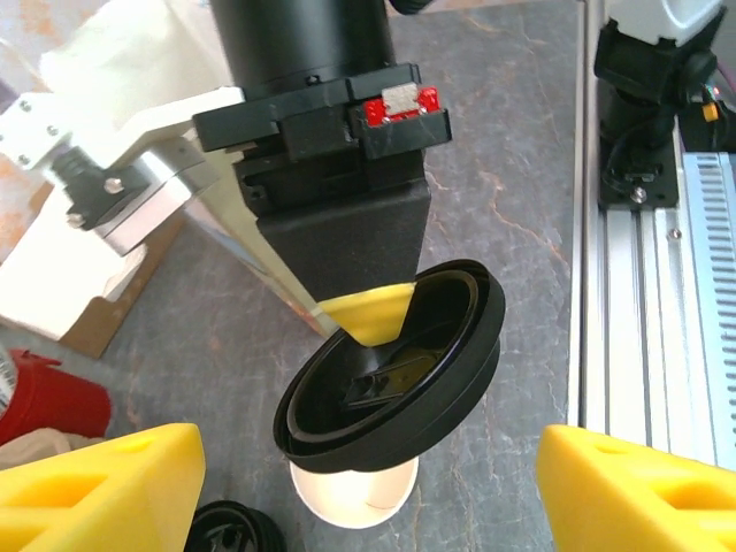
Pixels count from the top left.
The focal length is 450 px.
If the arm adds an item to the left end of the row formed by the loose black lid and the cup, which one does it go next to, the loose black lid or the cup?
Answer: The loose black lid
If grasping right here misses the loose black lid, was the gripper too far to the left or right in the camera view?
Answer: Right
